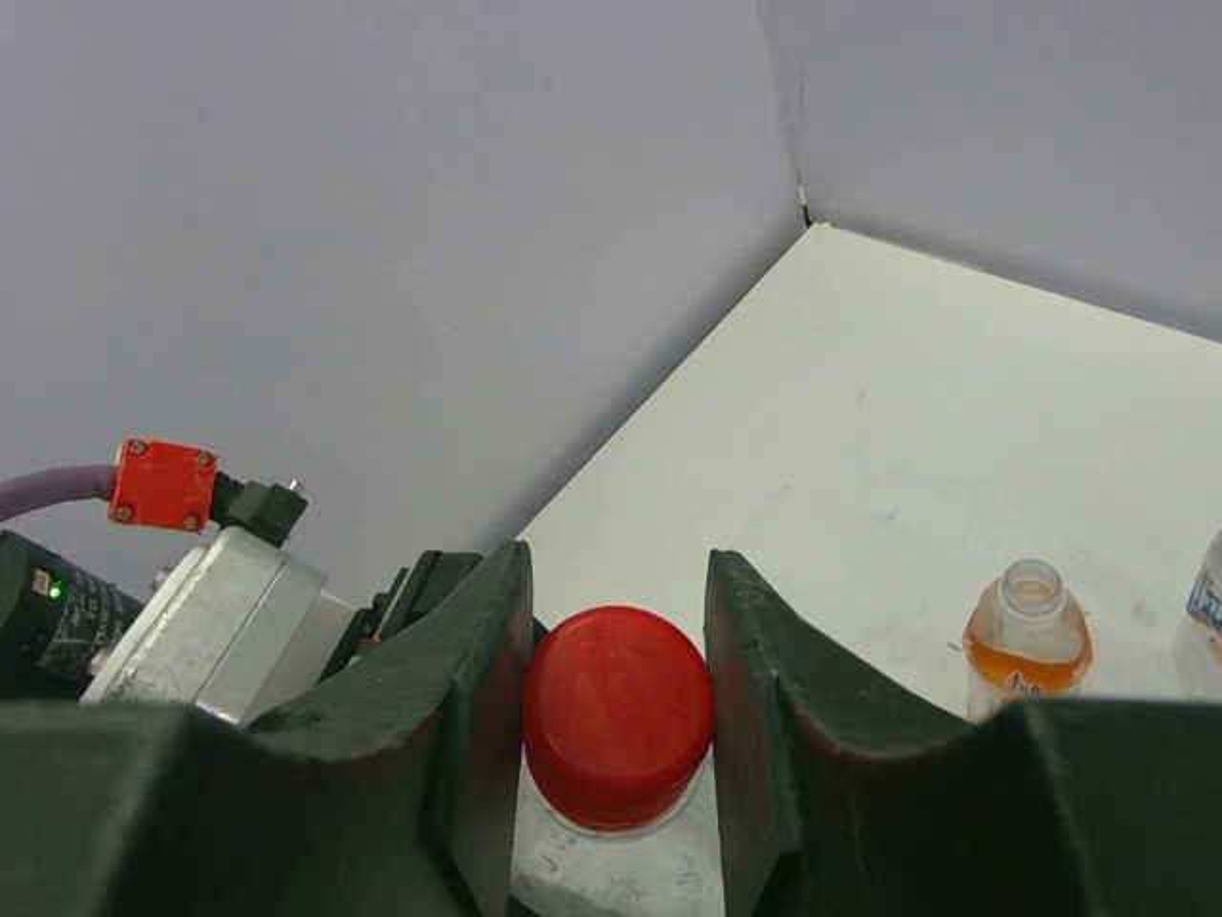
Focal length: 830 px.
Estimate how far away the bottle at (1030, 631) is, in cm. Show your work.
Real span ≈ 5.9 cm
Edges: (967, 649), (1083, 617)
Span in the image = sqrt((1083 - 967)^2 + (649 - 617)^2) = 120 px
Distance from the camera = focal length * real span / span in the image = 830 * 5.9 / 120 = 40.8 cm
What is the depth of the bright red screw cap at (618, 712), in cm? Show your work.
Real span ≈ 3.1 cm
Edges: (618, 606), (618, 828)
Span in the image = 828 - 606 = 222 px
Distance from the camera = focal length * real span / span in the image = 830 * 3.1 / 222 = 11.6 cm
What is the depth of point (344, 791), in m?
0.050
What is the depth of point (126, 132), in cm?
46.6
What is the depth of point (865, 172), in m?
0.835
